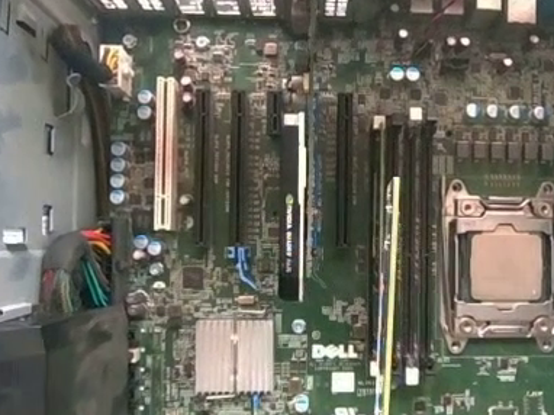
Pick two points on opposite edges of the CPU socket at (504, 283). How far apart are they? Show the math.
Actual span ≈ 8.3 cm
Edge pixels: (504, 198), (504, 338)
Apparent span = 338 - 198 = 140 px
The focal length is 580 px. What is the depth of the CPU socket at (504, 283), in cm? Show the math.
Distance from the camera = focal length · actual span / apparent span = 580 · 8.3 / 140 = 34.4 cm
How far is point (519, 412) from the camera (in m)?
0.344
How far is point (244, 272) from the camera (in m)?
0.321
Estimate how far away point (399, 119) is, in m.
0.325
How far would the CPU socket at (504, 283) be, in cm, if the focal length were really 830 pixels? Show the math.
Distance from the camera = focal length · actual span / apparent span = 830 · 8.3 / 140 = 49.2 cm
